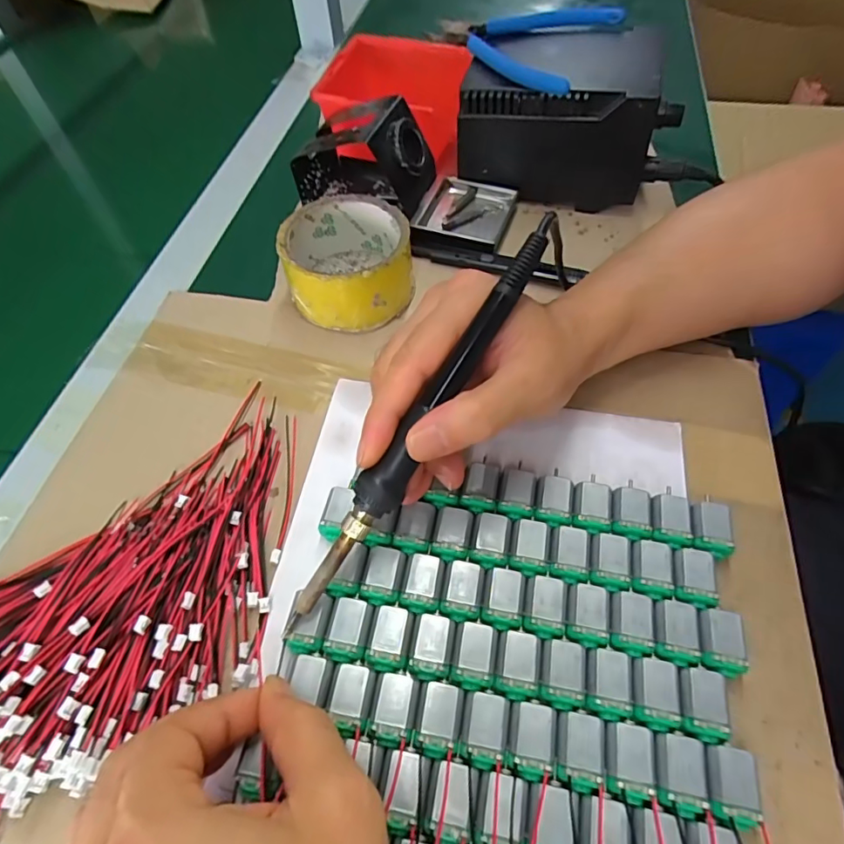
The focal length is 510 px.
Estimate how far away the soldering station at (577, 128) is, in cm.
40.6
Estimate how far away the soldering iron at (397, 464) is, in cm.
23.1
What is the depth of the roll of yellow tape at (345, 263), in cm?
34.9
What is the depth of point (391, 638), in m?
0.229
